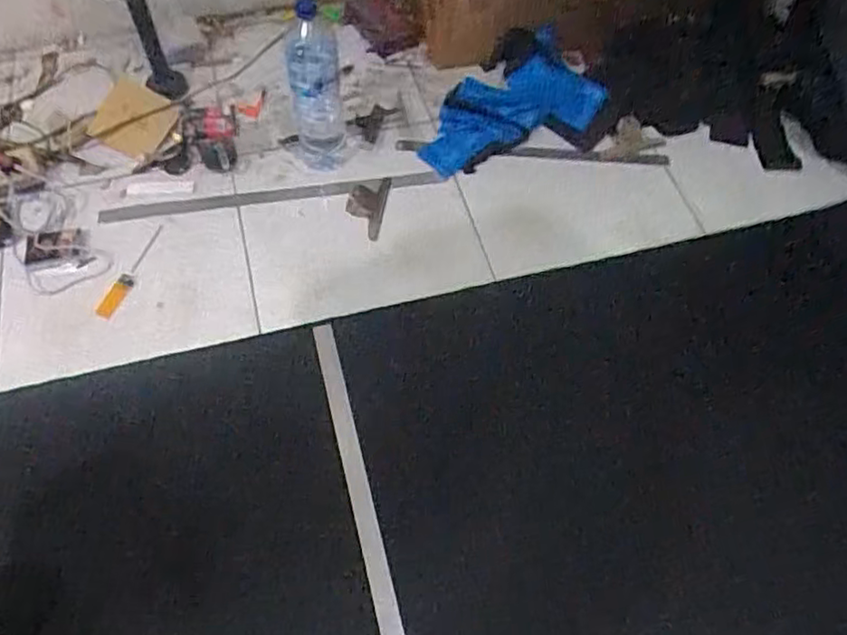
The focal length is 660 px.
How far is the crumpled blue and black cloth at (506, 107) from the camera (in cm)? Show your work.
Endpoints: (418, 157), (553, 34)
Real span ~ 35.4 cm
Apparent span = sqrt((553 - 418)**2 + (157 - 34)**2) = 183 px
Depth = focal length * real span / apparent span = 660 * 35.4 / 183 = 127.7 cm
